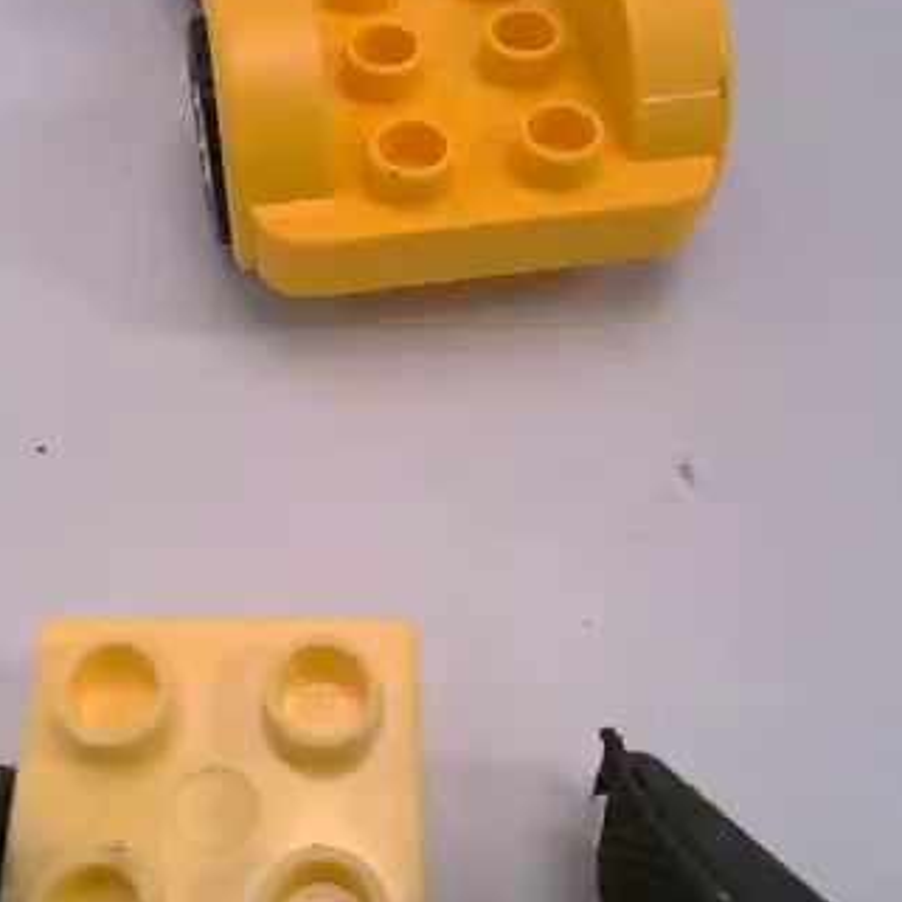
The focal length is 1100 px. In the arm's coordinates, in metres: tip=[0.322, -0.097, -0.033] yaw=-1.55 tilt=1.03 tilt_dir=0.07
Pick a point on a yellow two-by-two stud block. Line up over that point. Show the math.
Yellow two-by-two stud block: pixel (217, 850)
Where the gripper would land: (319, 821)
Offset right in the image ≈ -0.006 m
Offset up in the image ≈ -0.006 m
Image right, in the arm's axes = (cos(yaw), sin(yaw)) = (cos(-1.55), sin(-1.55)) = (0.021, -1.000)
Image up, in the arm's axes = (-sin(yaw), cos(yaw)) = (1.000, 0.021)
Move = offset right * image right + offset up * image up = -0.006 * (0.021, -1.000) + (-0.006) * (1.000, 0.021) = (-0.006, 0.006) m
Goal = tip + move = (0.322, -0.097) + (-0.006, 0.006) = (0.316, -0.091) m
Distance to move = sqrt((-0.006)^2 + 0.006^2) = 0.008 m
Lined up before the move (within 0.02 m)? 0.008 < 0.02, so yes
